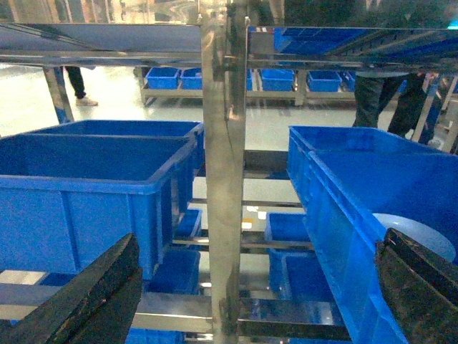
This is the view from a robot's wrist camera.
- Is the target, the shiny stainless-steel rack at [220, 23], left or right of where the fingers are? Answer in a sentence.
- To line up with the shiny stainless-steel rack at [220, 23], the gripper must shift left.
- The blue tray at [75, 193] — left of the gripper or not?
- Yep.
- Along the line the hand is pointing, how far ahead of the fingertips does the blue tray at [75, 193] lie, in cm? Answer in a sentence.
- Along where the gripper points, the separation between its tips and the blue tray at [75, 193] is 27.8 centimeters.
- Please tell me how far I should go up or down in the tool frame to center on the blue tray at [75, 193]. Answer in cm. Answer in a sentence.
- The up/down offset of the blue tray at [75, 193] from the tool axis, in the gripper frame, is 16.2 centimeters down.
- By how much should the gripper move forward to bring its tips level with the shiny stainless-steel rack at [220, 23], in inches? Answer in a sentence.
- The shiny stainless-steel rack at [220, 23] lies ahead of the gripper tips, along the gripper axis, by 7.5 inches.
